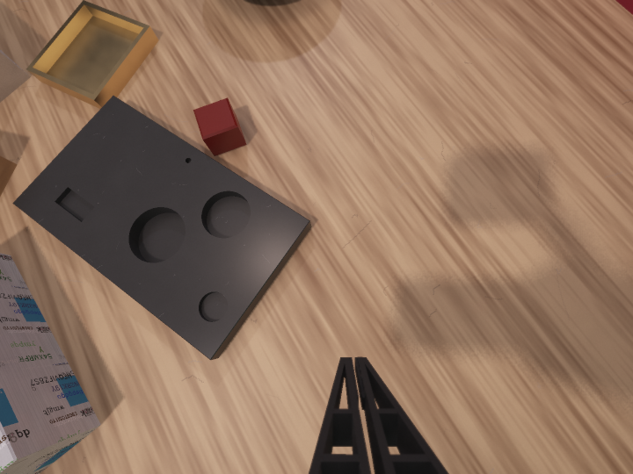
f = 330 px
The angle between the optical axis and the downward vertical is 15°.
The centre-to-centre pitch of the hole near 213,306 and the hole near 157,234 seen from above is 7 cm.
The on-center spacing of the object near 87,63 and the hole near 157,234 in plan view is 18 cm.
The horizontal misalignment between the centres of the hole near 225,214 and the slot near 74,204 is 11 cm.
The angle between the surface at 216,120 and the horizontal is 0°.
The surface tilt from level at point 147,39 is 90°.
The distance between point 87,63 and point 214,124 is 15 cm.
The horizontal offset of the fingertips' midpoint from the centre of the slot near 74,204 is 22 cm.
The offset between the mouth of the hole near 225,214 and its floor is 1 cm.
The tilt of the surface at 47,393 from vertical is 0°.
